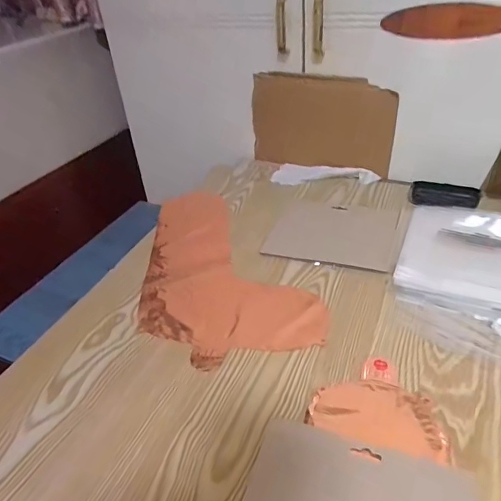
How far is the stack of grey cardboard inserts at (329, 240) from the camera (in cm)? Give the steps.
Opposite edges: (275, 225), (395, 242)
True span ~ 19.7 cm
Span in pixels = sqrt((395 - 275)**2 + (242 - 225)**2) = 121 px
Focal length ~ 430 px
Distance from the camera = focal length * true span / span in pixels = 430 * 19.7 / 121 = 70.0 cm
